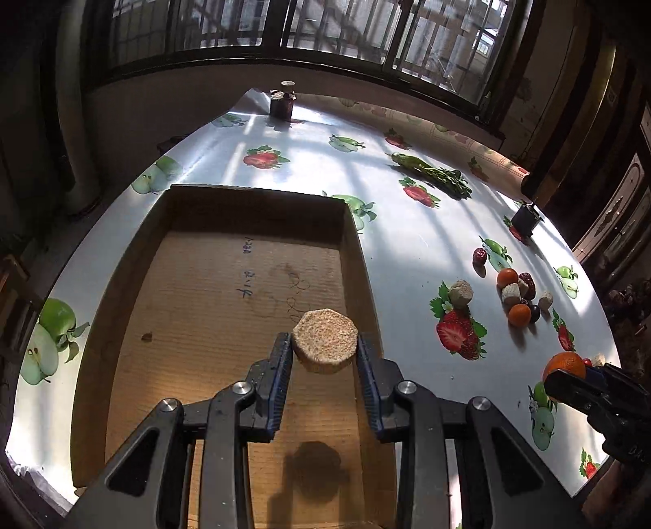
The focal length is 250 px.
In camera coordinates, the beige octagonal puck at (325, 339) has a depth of 11.5cm.
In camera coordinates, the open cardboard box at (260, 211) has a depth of 25.5cm.
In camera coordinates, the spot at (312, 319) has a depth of 12.4cm.
